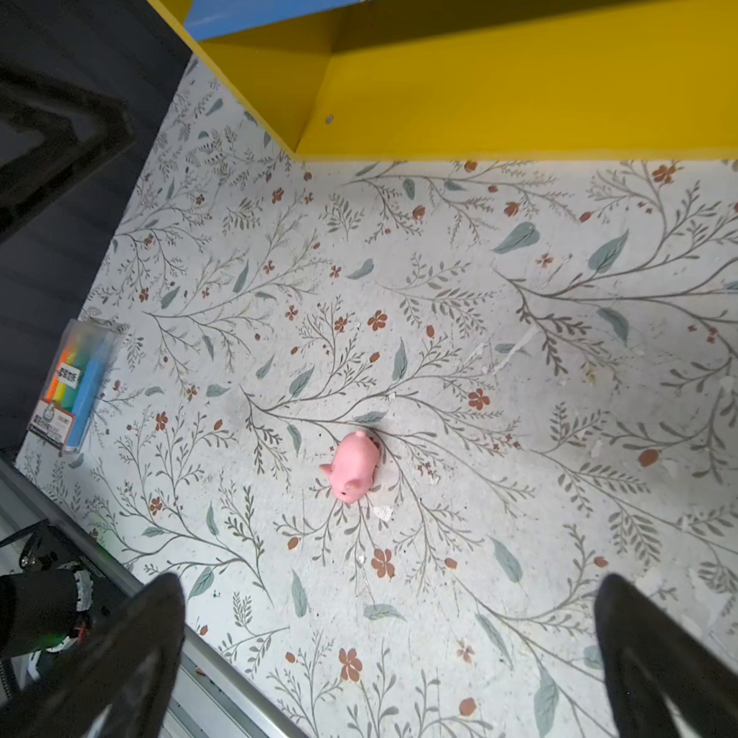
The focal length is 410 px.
Prompt: Would you say the pink pig is wider than 0.02 m?
Response: yep

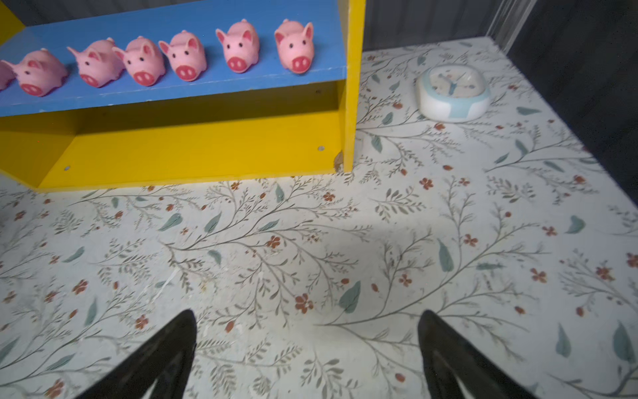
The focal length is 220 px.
Prompt: Would you say the soft pink pig at (240,42) is wider than 0.08 m?
Response: nope

